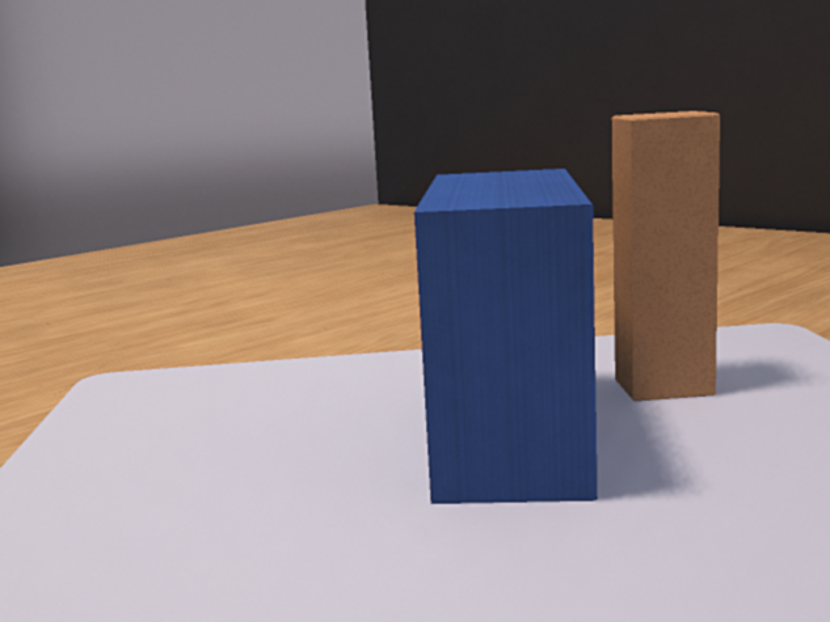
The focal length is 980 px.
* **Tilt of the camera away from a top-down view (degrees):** 77 degrees
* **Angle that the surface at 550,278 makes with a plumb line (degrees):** 0 degrees
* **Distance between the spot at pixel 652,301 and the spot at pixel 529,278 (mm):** 113 mm
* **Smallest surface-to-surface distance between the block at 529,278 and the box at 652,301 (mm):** 20 mm
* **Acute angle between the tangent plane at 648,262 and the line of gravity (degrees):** 0 degrees
